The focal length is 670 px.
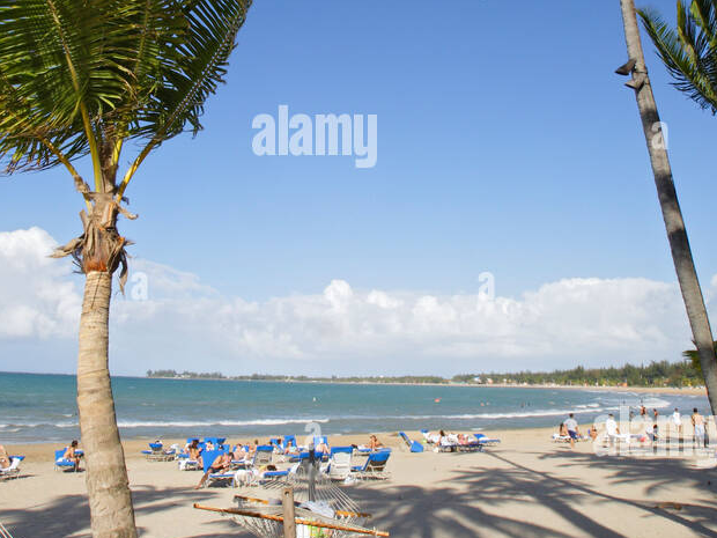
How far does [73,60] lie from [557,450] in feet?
86.3

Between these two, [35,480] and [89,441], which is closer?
[89,441]

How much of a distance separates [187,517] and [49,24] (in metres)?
11.3

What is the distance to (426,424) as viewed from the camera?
52648mm

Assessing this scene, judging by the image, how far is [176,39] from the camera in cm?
423

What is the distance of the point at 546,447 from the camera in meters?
29.1

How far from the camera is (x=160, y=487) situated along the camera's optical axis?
57.1 feet

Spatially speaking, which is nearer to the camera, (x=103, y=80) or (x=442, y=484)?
(x=103, y=80)

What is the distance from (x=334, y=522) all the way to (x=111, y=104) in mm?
5400

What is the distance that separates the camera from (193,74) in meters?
4.49

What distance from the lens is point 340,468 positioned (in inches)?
760

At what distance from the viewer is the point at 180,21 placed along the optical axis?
4.12m

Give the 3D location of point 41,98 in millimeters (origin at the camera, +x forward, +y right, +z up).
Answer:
(3914, -1988, 1065)

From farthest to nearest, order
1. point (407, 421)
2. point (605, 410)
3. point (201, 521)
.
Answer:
point (605, 410) → point (407, 421) → point (201, 521)

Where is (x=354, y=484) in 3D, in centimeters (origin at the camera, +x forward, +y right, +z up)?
(1786, -21, -537)

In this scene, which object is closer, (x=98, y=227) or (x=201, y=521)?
(x=98, y=227)

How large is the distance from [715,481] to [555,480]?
341 cm

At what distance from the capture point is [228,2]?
4.39 m

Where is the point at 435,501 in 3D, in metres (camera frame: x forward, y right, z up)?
(14.78, 1.52, -4.75)

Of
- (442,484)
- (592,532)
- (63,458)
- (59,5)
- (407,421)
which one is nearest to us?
(59,5)

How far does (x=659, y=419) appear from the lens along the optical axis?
1693 inches

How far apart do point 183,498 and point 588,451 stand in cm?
1631

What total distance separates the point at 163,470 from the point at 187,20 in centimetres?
1957
